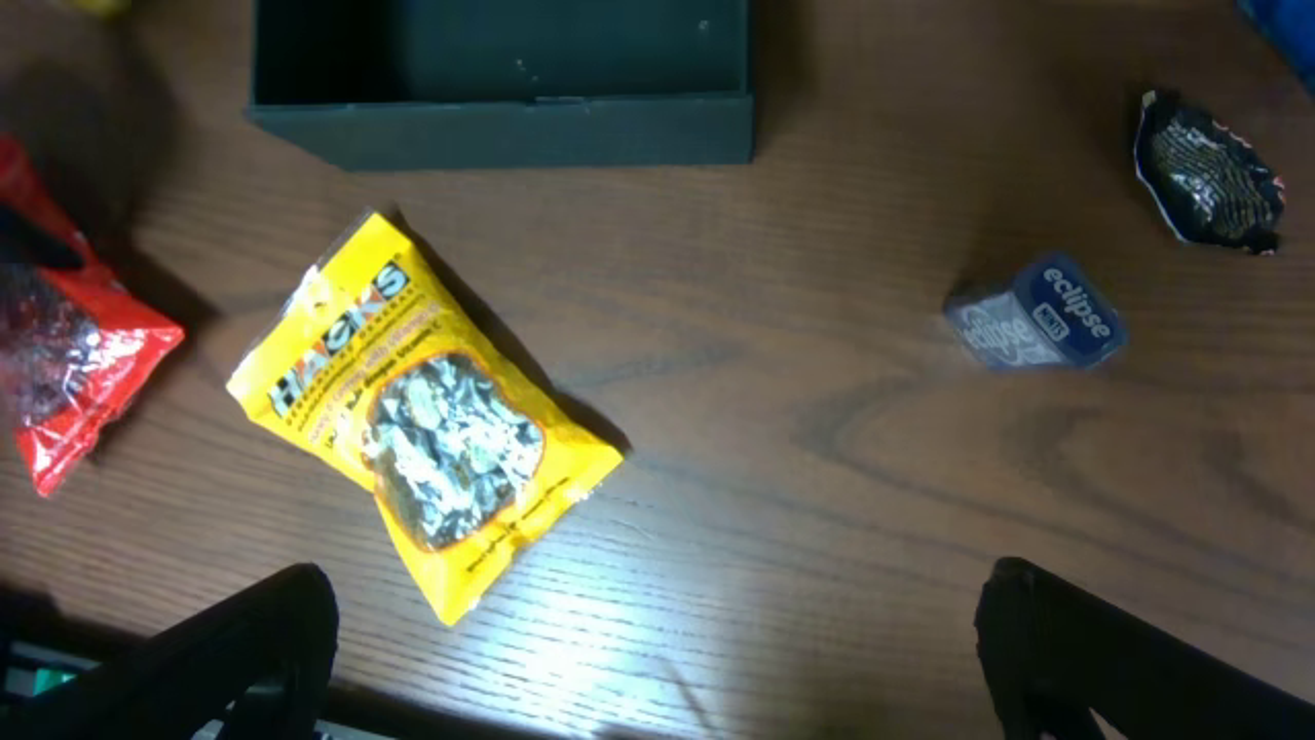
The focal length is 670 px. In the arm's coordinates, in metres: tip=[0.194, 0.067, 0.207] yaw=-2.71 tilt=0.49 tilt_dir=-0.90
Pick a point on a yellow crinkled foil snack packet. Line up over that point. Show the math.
Yellow crinkled foil snack packet: at (377, 381)
Spot straight below the gripper: (711, 462)
Error right in the picture ≈ -0.147 m
Error up in the picture ≈ 0.036 m
Picture right, in the arm's axes = (cos(yaw), sin(yaw)) = (cos(-2.71), sin(-2.71)) = (-0.908, -0.418)
Picture up, in the arm's axes = (-sin(yaw), cos(yaw)) = (0.418, -0.908)
Move = error right × picture right + error up × picture up = -0.147 × (-0.908, -0.418) + 0.036 × (0.418, -0.908) = (0.149, 0.029) m
New position = tip + move = (0.194, 0.067) + (0.149, 0.029) = (0.343, 0.096) m
Distance to move = √(0.149² + 0.029²) = 0.152 m
Lined up before the move (within 0.02 m)? 0.152 ≥ 0.02, so no
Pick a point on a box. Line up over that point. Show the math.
Box: at (399, 83)
Spot straight below the gripper: (711, 462)
Error right in the picture ≈ -0.154 m
Error up in the picture ≈ 0.185 m
Picture right, in the arm's axes = (cos(yaw), sin(yaw)) = (cos(-2.71), sin(-2.71)) = (-0.908, -0.418)
Picture up, in the arm's axes = (-sin(yaw), cos(yaw)) = (0.418, -0.908)
Move = error right × picture right + error up × picture up = -0.154 × (-0.908, -0.418) + 0.185 × (0.418, -0.908) = (0.217, -0.104) m
New position = tip + move = (0.194, 0.067) + (0.217, -0.104) = (0.411, -0.037) m
Distance to move = √(0.217² + (-0.104)²) = 0.241 m
Lined up before the move (within 0.02 m)? 0.241 ≥ 0.02, so no
